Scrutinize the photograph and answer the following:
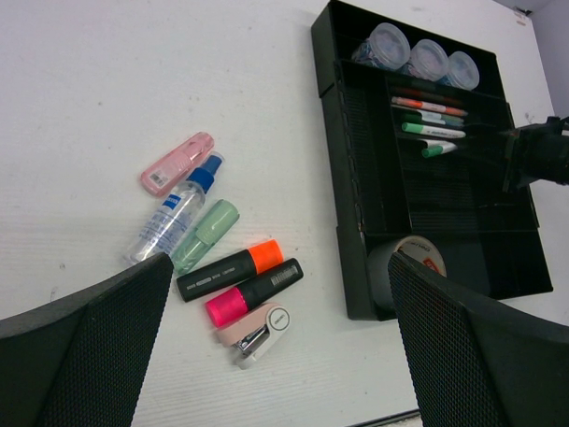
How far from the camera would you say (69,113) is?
33.4 cm

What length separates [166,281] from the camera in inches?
5.84

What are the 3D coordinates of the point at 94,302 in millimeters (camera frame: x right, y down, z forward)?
(-51, 24, 98)

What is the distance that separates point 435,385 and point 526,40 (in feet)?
2.939

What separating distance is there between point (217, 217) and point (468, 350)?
29.6 centimetres

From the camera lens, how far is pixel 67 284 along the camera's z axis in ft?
0.987

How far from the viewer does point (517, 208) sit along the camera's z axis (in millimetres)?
532

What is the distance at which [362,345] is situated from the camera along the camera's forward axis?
0.402 meters

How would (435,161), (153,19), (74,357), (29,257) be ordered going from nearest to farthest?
(74,357) → (29,257) → (153,19) → (435,161)

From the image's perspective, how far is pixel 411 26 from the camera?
0.496 metres

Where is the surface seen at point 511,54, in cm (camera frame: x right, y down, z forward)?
(44.9, -31.4, 70.4)

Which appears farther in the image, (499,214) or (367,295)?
(499,214)

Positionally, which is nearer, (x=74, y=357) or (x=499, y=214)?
(x=74, y=357)

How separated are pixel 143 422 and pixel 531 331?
0.320m

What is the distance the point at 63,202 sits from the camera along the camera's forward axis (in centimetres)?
31.4

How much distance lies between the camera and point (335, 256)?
0.416 m

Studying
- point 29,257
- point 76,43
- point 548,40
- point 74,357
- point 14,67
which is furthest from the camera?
point 548,40

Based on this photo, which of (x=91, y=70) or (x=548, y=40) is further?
(x=548, y=40)

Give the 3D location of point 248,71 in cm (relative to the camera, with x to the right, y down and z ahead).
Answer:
(-4.2, -16.5, 42.7)

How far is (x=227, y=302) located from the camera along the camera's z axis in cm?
33.6

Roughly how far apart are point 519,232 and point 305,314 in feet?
1.157

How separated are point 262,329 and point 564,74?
33.04 inches

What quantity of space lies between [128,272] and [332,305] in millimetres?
306
